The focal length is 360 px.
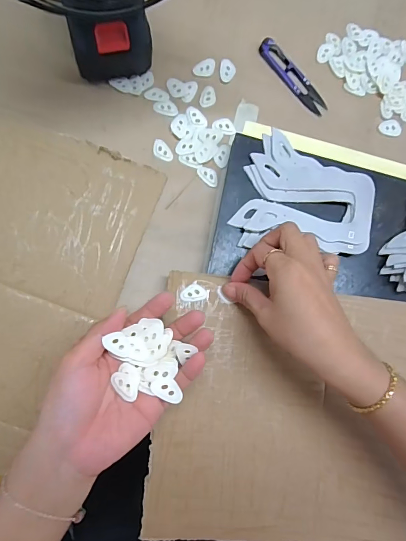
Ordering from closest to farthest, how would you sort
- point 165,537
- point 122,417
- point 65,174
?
point 122,417, point 165,537, point 65,174

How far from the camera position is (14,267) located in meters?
0.347

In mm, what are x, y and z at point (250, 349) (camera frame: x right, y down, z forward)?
(47, 78, 350)

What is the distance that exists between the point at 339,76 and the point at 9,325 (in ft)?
1.456

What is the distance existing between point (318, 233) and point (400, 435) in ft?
0.626

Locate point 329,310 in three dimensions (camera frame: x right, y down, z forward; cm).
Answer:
(9.8, 3.2, 28.4)

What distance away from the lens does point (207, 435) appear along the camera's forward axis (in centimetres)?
33.0

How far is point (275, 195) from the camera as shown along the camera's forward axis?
37.4cm

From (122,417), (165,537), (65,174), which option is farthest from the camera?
(65,174)

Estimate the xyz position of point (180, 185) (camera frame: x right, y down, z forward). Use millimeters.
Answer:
(-24, -89, 388)

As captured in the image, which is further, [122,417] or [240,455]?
[240,455]

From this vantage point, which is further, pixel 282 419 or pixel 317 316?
pixel 282 419

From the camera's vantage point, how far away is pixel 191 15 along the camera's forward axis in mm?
414

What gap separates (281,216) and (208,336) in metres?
0.152

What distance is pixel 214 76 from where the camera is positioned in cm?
41.0

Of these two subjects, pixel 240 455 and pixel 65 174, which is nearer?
pixel 240 455

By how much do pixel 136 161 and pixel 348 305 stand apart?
0.863 feet

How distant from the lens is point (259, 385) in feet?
1.134

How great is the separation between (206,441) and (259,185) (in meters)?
0.254

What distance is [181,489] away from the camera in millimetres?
319

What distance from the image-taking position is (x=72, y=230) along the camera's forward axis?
14.14 inches

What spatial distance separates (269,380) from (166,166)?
0.796ft

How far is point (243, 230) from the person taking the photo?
364 millimetres
